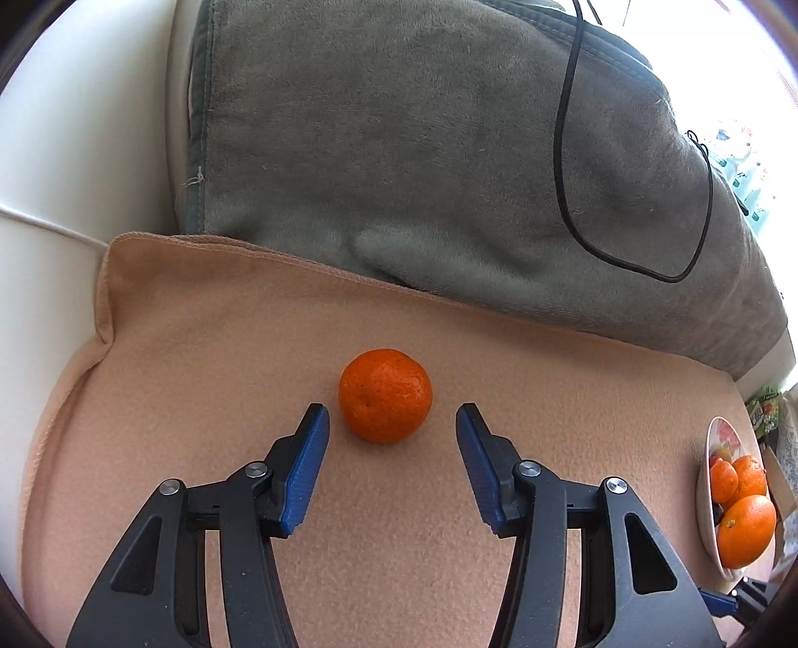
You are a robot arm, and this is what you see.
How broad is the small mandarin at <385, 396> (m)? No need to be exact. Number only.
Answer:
0.04
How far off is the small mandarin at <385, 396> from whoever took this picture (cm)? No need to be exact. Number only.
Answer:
12
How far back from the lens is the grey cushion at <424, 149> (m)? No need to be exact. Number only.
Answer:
0.14
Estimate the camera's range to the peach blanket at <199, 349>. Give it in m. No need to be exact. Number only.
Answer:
0.14
